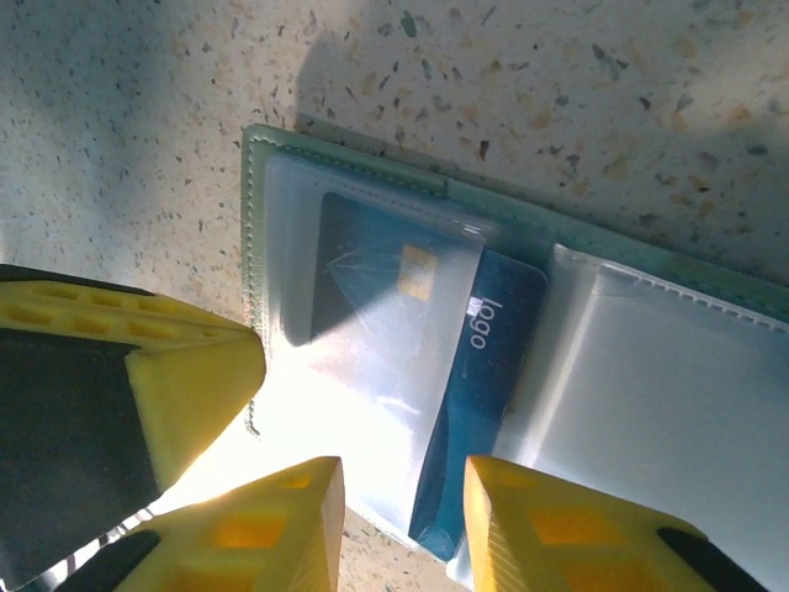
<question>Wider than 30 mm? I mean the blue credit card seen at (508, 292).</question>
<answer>No</answer>
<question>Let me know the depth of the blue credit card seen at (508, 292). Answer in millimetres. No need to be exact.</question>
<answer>92 mm</answer>
